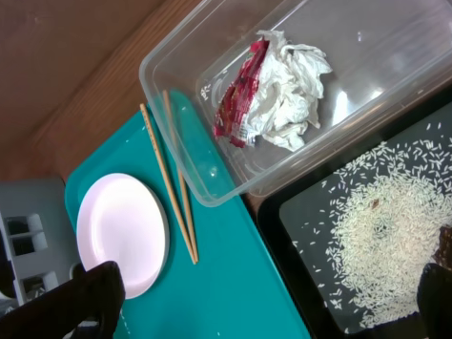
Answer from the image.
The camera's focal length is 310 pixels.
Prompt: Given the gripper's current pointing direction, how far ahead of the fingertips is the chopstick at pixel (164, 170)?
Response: 32.2 cm.

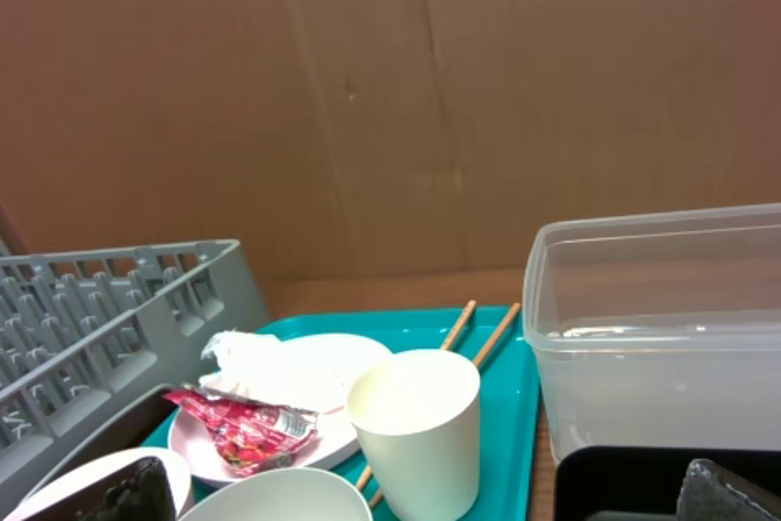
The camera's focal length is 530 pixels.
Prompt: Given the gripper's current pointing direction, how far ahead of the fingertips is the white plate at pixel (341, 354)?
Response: 34.8 cm.

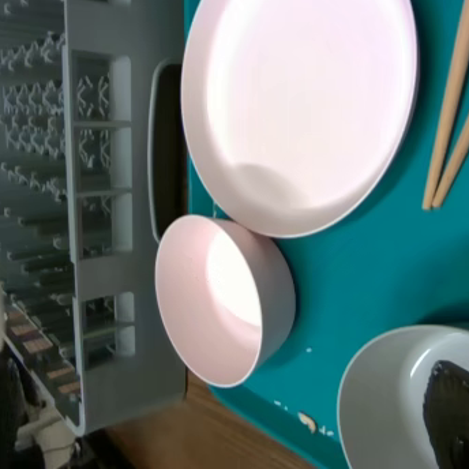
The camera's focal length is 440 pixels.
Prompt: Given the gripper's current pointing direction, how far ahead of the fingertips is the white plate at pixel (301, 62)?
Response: 21.9 cm.

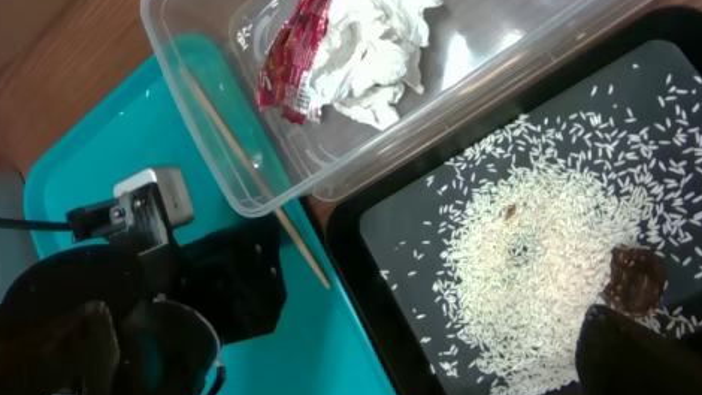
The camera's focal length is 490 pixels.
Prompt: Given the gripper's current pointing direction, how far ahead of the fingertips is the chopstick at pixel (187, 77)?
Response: 25.4 cm.

